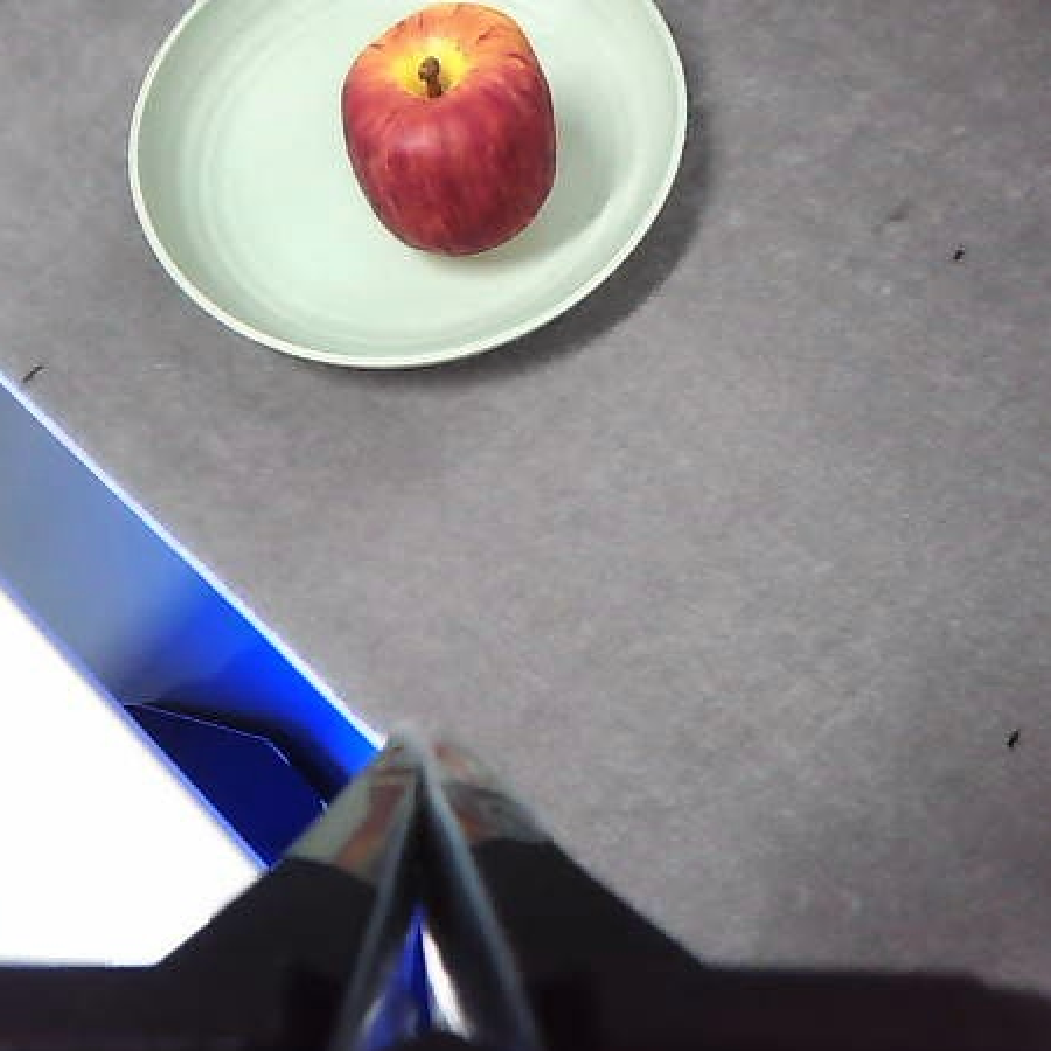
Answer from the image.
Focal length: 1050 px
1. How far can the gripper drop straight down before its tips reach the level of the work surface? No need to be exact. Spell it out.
Twenty centimetres
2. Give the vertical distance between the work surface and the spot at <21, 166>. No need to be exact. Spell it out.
Zero centimetres
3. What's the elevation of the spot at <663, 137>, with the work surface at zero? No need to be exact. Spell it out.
Two centimetres
